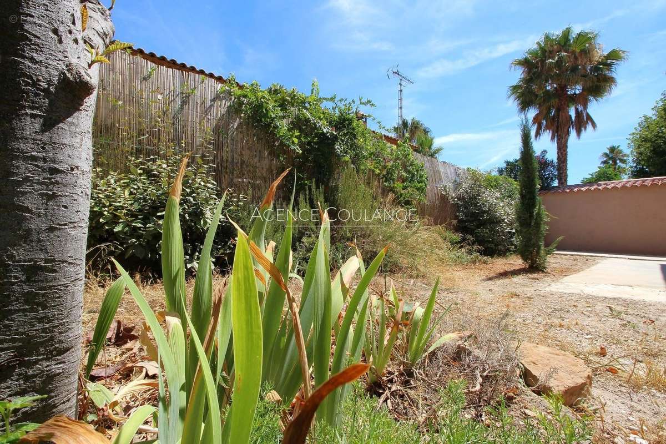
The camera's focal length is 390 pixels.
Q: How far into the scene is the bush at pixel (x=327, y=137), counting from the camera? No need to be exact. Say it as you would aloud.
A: four hundred ninety-two centimetres
